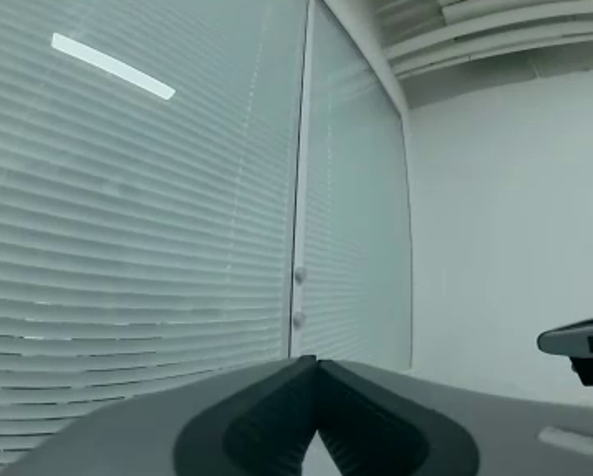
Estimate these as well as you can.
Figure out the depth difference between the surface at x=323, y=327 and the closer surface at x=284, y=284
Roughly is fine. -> approximately 0.1 meters
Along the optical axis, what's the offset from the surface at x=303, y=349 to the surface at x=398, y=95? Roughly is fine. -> approximately 1.1 meters
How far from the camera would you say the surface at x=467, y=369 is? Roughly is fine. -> approximately 1.2 meters
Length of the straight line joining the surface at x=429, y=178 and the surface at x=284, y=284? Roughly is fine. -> approximately 1.6 meters
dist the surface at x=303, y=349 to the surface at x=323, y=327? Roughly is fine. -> approximately 0.1 meters
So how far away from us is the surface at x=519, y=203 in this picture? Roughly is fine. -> approximately 1.3 meters
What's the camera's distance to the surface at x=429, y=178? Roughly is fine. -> approximately 1.7 meters
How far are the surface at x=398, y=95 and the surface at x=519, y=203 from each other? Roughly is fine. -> approximately 1.2 meters
